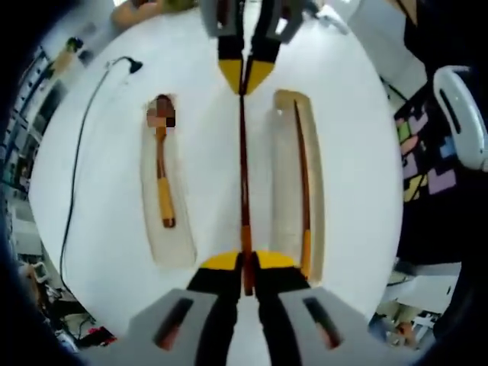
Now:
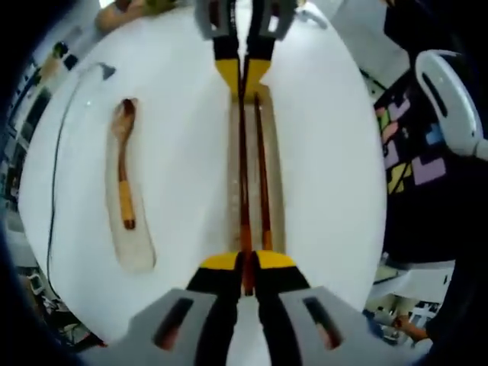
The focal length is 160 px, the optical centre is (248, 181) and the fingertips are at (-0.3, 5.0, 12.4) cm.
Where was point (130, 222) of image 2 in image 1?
[170, 220]
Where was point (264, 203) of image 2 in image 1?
[305, 205]
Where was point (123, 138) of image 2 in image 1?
[162, 134]
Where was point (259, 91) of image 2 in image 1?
[298, 98]
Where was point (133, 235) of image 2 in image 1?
[172, 234]
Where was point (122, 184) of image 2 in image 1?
[161, 182]
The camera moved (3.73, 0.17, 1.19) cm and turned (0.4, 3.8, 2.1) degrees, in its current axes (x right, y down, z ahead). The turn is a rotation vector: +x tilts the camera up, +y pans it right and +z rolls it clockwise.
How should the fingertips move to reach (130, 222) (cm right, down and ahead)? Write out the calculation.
Same point in image 1: (170, 220)
Lens distortion: too large to triangulate
Depth by eye ~ 13.5 cm
Right of the camera ~ -12.8 cm
Down from the camera ~ 4.4 cm
Offset = (right, down, depth) - fingertips = (-12.8, 4.4, 13.5) - (-0.3, 5.0, 12.4) = (-12.5, -0.6, 1.1) cm
Between the fingers? no
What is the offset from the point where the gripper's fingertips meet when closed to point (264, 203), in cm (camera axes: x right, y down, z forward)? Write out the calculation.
Same point in image 1: (305, 205)
Lens distortion: too large to triangulate
Depth by eye ~ 15.6 cm
Right of the camera = (x - centre x) * depth / focal length = (264 - 248) * 15.6 / 160 = 1.6 cm
Down from the camera = (y - centre y) * depth / focal length = (203 - 181) * 15.6 / 160 = 2.1 cm
Offset = (right, down, depth) - fingertips = (1.6, 2.1, 15.6) - (-0.3, 5.0, 12.4) = (1.9, -2.9, 3.2) cm
Between the fingers? no
